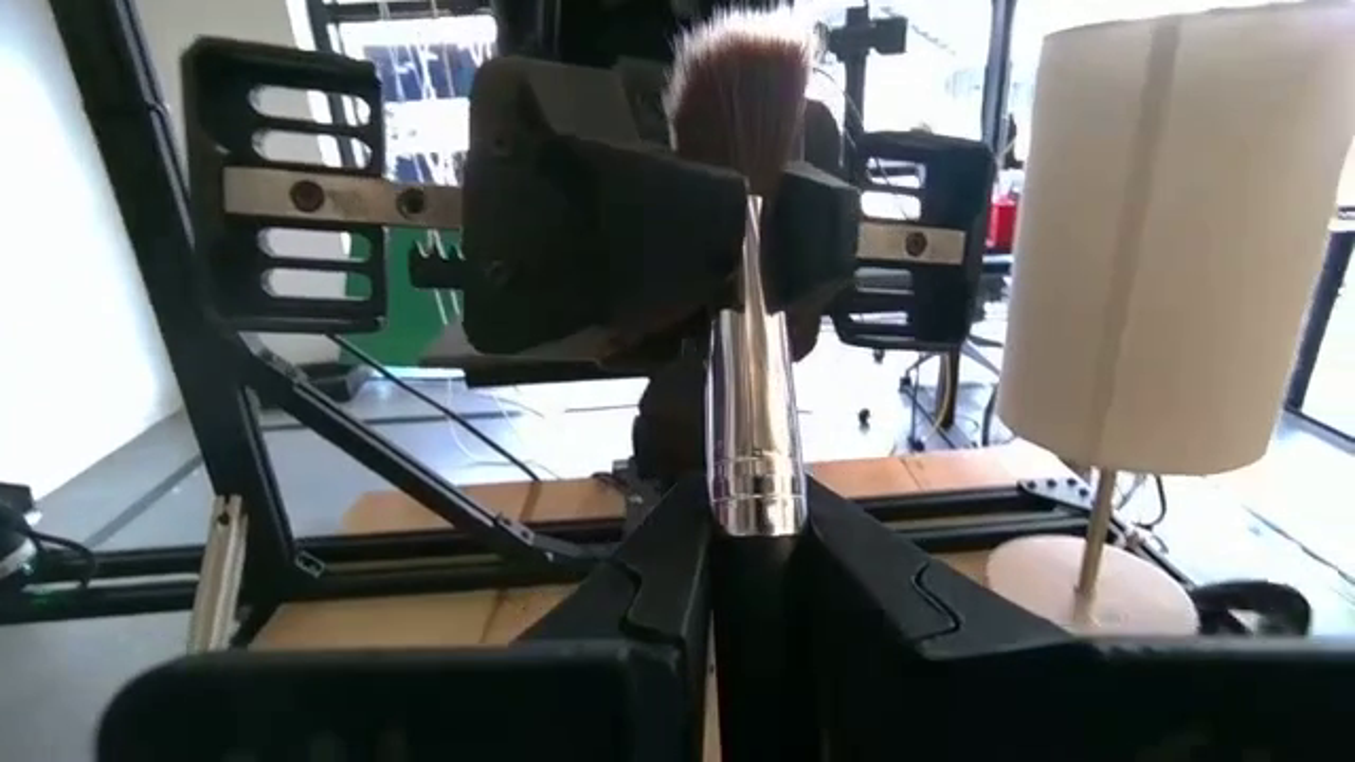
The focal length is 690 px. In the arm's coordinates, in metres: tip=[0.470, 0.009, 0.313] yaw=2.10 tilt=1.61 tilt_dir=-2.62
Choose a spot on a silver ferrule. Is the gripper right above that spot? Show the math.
Silver ferrule: pixel (756, 432)
Spot straight below the gripper: (757, 500)
Gap right in the picture: about -0.001 m
Gap up in the picture: about -0.015 m, after correcting for the viewing angle (in raw pixels, the point is above the landing spot)
Picture right, in the arm's axes = (cos(yaw), sin(yaw)) = (cos(2.10), sin(2.10)) = (-0.505, 0.863)
Picture up, in the arm's axes = (-sin(yaw), cos(yaw)) = (-0.863, -0.505)
Move = gap right * picture right + gap up * picture up = -0.001 * (-0.505, 0.863) + (-0.015) * (-0.863, -0.505) = (0.013, 0.007) m
Target = tip + move = (0.470, 0.009) + (0.013, 0.007) = (0.483, 0.016) m
Length of the move = sqrt(0.013^2 + 0.007^2) = 0.015 m
Lined up (within 0.02 m)? 0.015 < 0.02, so yes
